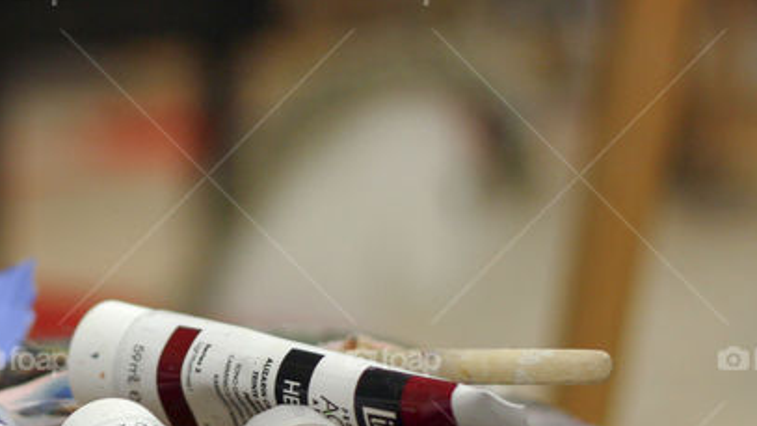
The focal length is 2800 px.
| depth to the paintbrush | 75.0 cm |
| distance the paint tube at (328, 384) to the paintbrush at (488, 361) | 5.2 cm |
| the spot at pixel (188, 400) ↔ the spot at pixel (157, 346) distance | 1.9 cm |
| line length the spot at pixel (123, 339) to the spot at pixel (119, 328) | 0.5 cm |
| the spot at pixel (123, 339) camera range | 77.1 cm |
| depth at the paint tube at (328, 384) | 72.6 cm |
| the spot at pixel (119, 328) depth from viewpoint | 77.5 cm |
